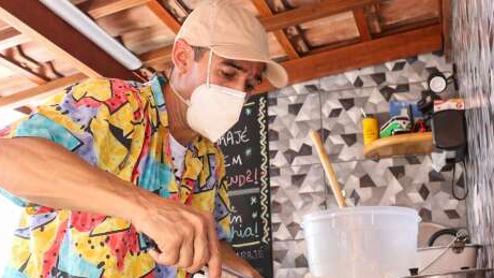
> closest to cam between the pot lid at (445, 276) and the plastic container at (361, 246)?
It looks like the pot lid is nearer.
